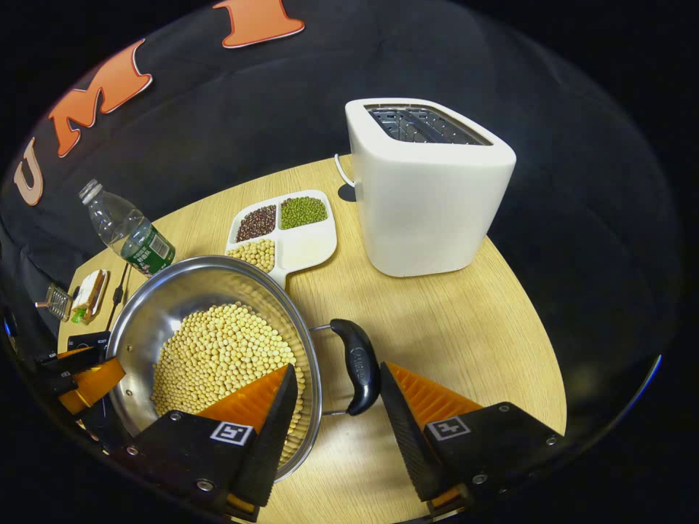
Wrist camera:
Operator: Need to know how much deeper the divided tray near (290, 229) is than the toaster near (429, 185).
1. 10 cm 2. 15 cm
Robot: 2
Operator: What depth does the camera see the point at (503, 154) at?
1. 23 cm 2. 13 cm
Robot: 2
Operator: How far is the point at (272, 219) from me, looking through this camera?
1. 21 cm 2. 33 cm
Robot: 2
